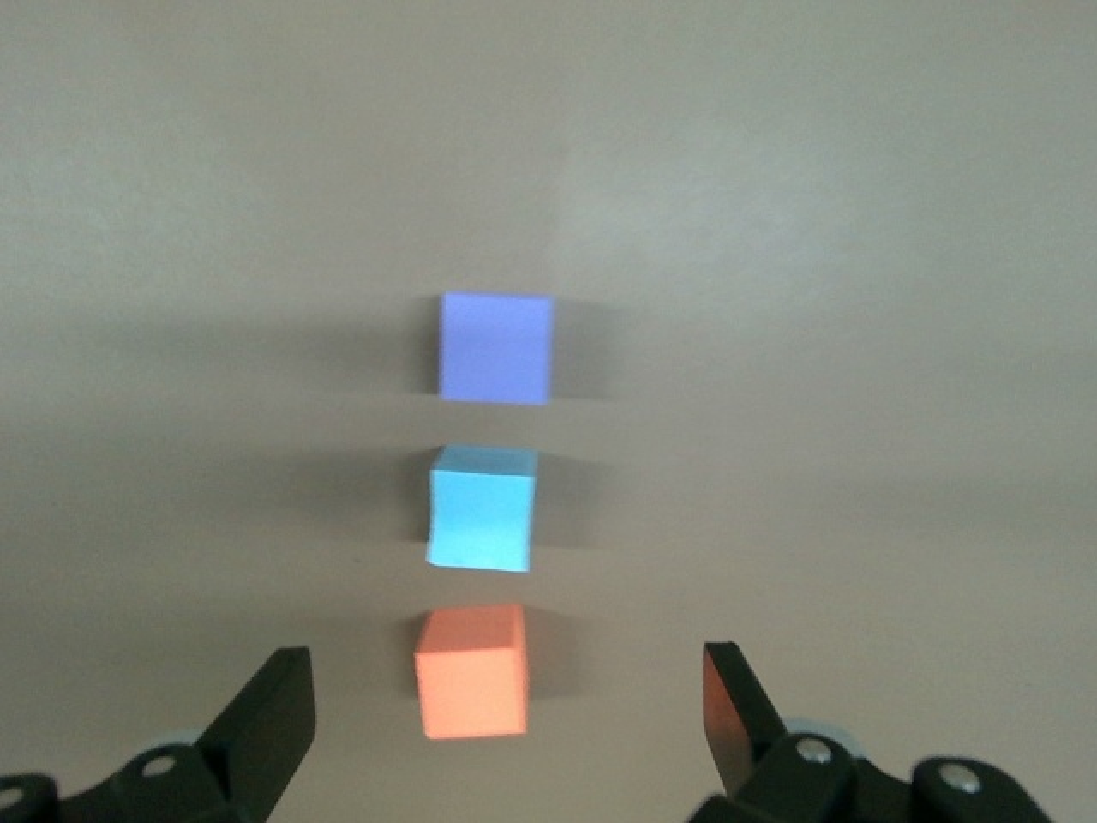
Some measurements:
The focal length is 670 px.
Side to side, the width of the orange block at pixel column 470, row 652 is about 6.8 cm.
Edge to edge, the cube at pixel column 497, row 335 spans 5.9 cm.
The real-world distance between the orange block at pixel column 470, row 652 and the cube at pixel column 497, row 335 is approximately 19.7 cm.
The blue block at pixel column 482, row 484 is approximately 5.7 cm in width.
